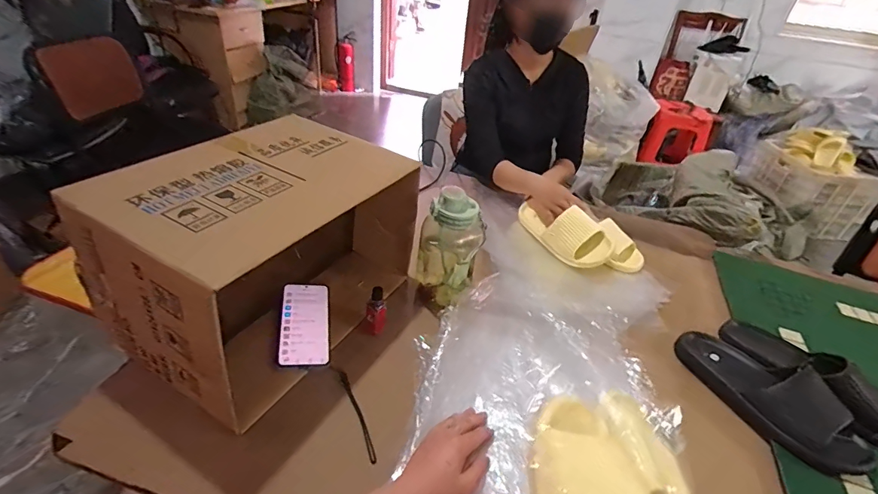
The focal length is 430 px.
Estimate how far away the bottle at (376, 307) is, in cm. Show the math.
Opposite edges: (378, 285), (374, 335)
Physical span parallel to the image plane ≈ 8.0 cm
Span in the image = √((378 - 374)² + (335 - 285)²) = 50 px
Depth = focal length × physical span / span in the image = 430 × 8.0 / 50 = 68.8 cm
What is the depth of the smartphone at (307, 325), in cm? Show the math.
Opposite edges: (304, 283), (303, 367)
Physical span parallel to the image plane ≈ 13.2 cm
Span in the image = √((304 - 303)² + (367 - 283)²) = 84 px
Depth = focal length × physical span / span in the image = 430 × 13.2 / 84 = 67.6 cm
